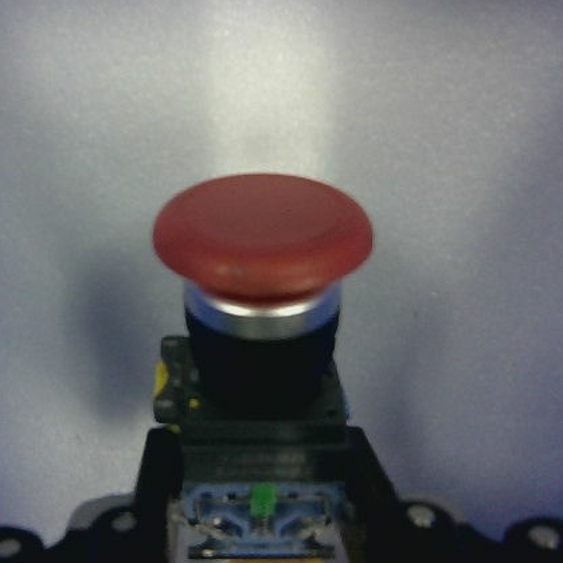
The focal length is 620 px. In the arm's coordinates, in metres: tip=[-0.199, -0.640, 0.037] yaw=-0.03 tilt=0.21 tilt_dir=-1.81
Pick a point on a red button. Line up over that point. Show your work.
Red button: at (261, 233)
Spot straight below the gripper: (254, 465)
Offset right in the picture ≈ 0.001 m
Offset up in the picture ≈ 0.066 m
Picture right, in the arm's axes = (cos(yaw), sin(yaw)) = (cos(-0.03), sin(-0.03)) = (1.000, -0.030)
Picture up, in the arm's axes = (-sin(yaw), cos(yaw)) = (0.030, 1.000)
Move = offset right * picture right + offset up * picture up = 0.001 * (1.000, -0.030) + 0.066 * (0.030, 1.000) = (0.003, 0.066) m
Goal = tip + move = (-0.199, -0.640) + (0.003, 0.066) = (-0.196, -0.574) m
Length of the move = sqrt(0.003^2 + 0.066^2) = 0.066 m
Lined up before moving (within 0.02 m)? 0.066 >= 0.02, so no
